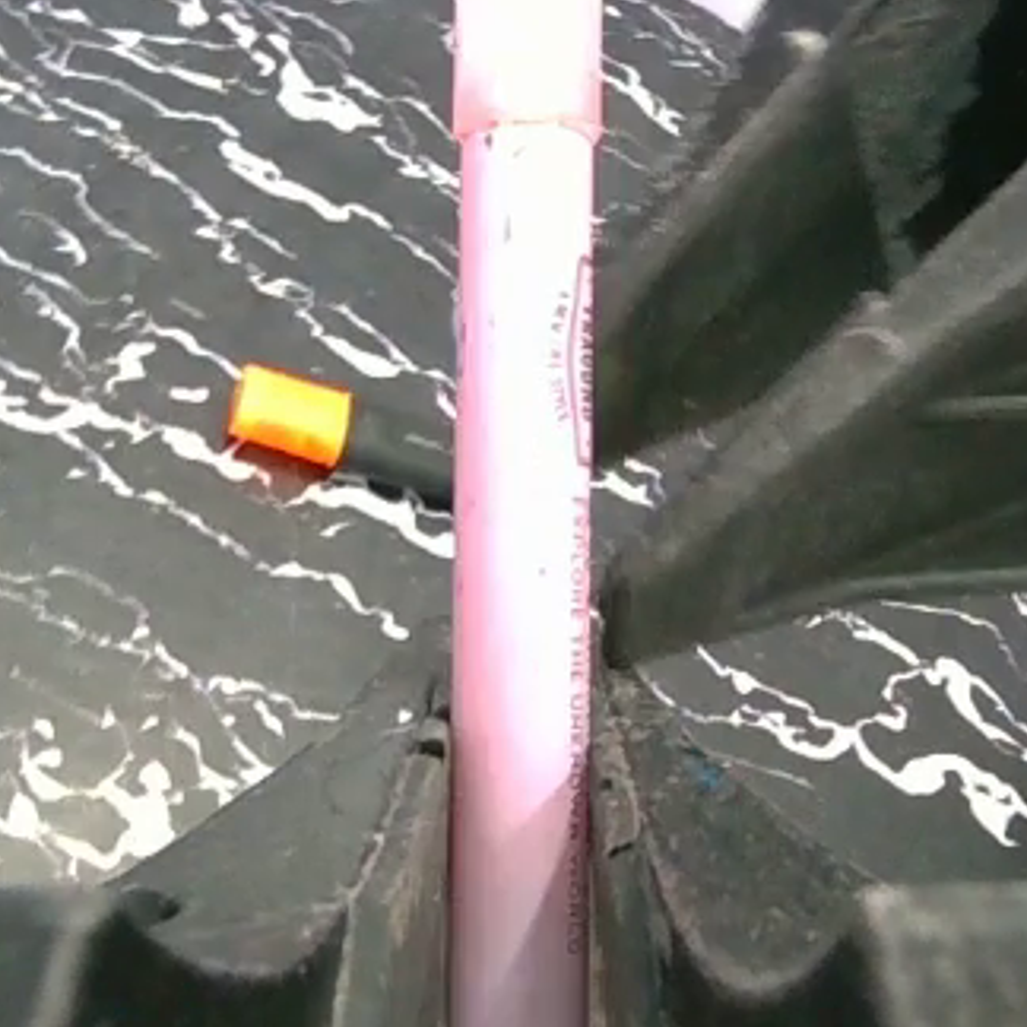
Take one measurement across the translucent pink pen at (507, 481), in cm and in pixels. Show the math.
True span: about 1.1 cm
Edges: (454, 480), (587, 483)
Span in the image = sqrt((587 - 454)^2 + (483 - 480)^2) = 133 px
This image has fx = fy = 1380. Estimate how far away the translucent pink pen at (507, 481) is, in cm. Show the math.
Depth = focal length * true span / span in the image = 1380 * 1.1 / 133 = 11.4 cm
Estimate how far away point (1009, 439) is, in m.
0.132
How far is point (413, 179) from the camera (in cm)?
53.3
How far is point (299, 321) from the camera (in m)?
0.465
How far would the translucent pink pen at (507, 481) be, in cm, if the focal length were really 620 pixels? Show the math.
Depth = focal length * true span / span in the image = 620 * 1.1 / 133 = 5.1 cm
